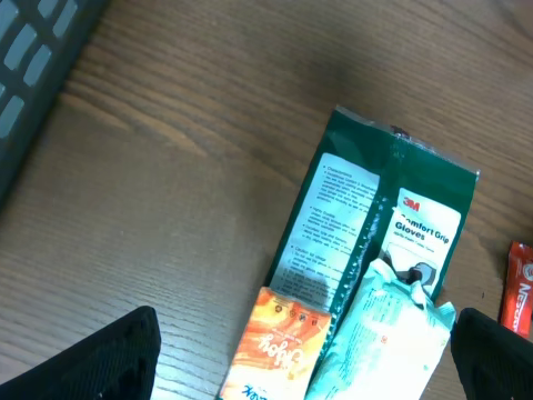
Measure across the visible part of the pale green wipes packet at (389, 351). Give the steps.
Actual span ≈ 7.2 cm
Edges: (339, 327), (431, 372)
Span in pixels = √((431 - 339)² + (372 - 327)²) = 102 px
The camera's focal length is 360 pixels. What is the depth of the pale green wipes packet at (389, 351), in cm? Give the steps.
Distance from the camera = focal length · actual span / span in pixels = 360 · 7.2 / 102 = 25.4 cm
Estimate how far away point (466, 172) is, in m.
0.316
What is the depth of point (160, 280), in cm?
26.3
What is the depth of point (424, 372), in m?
0.253
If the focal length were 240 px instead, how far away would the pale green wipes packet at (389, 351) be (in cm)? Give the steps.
Distance from the camera = focal length · actual span / span in pixels = 240 · 7.2 / 102 = 16.9 cm
